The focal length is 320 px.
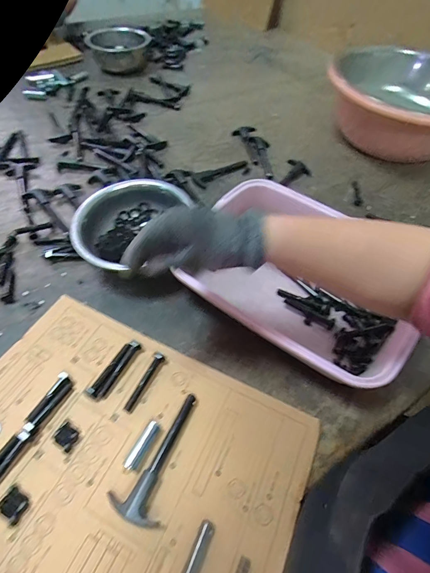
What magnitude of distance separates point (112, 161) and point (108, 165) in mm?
14

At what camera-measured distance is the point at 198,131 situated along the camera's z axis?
0.77 meters

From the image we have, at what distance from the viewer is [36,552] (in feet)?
0.96

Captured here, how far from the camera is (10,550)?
291 mm

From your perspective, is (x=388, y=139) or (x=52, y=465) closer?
(x=52, y=465)

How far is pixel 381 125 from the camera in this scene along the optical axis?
651mm

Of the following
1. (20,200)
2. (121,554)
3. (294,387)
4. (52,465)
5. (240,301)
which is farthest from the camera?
(20,200)

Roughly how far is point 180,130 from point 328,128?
0.35 metres

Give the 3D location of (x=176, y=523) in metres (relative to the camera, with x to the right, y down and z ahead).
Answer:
(-0.037, 0.228, 0.309)

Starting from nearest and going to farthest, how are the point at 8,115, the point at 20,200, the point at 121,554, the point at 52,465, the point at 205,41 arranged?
1. the point at 121,554
2. the point at 52,465
3. the point at 20,200
4. the point at 8,115
5. the point at 205,41

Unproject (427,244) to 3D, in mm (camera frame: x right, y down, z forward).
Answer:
(182, -36, 274)

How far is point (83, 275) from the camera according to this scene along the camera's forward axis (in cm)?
48.8

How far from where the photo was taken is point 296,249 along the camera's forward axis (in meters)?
0.29

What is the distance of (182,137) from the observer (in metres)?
0.75

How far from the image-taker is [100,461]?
338 mm

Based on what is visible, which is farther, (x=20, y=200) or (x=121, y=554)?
(x=20, y=200)

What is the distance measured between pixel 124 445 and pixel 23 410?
12.2cm

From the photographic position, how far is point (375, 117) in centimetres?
63.7

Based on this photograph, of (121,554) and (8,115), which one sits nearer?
(121,554)

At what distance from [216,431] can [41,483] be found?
0.18m

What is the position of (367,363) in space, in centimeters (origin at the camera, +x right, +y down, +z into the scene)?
(19.6, 9.9, 41.2)

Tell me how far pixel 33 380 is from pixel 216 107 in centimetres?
77.6

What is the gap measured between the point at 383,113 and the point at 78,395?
0.71m
